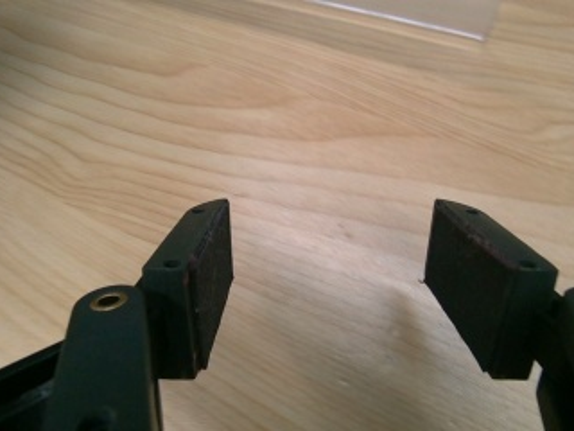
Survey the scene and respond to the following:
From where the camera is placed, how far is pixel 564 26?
0.176 m

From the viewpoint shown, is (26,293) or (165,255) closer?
(165,255)

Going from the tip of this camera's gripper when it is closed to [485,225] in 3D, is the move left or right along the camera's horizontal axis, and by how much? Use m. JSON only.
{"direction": "right", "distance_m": 0.031}

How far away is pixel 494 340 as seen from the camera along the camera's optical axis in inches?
2.88

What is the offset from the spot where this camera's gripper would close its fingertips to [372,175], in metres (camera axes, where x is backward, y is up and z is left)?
(-0.030, 0.021, -0.019)

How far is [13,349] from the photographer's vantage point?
12.1 centimetres

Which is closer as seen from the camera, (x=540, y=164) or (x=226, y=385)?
(x=226, y=385)

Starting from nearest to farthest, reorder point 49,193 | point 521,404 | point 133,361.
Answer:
point 133,361 < point 521,404 < point 49,193

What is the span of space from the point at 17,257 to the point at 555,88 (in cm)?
21.6

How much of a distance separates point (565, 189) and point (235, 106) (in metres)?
0.129

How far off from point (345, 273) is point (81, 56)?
0.545 ft

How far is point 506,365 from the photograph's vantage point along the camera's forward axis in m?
0.074

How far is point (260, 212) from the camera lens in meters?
0.138

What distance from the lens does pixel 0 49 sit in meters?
0.200

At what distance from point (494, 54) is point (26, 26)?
235 millimetres

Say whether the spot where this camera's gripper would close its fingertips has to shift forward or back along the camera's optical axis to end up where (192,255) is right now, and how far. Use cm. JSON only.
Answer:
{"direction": "back", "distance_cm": 4.0}

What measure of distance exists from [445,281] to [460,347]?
0.031 m

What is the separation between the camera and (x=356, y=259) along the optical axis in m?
0.126

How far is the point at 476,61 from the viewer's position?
0.168 meters

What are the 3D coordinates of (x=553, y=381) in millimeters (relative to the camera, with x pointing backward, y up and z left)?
(-65, -28, -45)

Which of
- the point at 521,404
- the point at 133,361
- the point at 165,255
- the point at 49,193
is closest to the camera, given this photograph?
the point at 133,361

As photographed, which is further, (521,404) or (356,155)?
(356,155)

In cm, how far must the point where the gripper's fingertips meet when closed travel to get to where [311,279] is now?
1.9

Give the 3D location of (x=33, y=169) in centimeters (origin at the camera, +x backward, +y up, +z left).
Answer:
(-15.7, 1.8, 10.1)

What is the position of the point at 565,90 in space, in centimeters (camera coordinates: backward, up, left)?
(-15.6, 5.1, -11.5)

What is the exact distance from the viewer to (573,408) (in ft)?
0.195
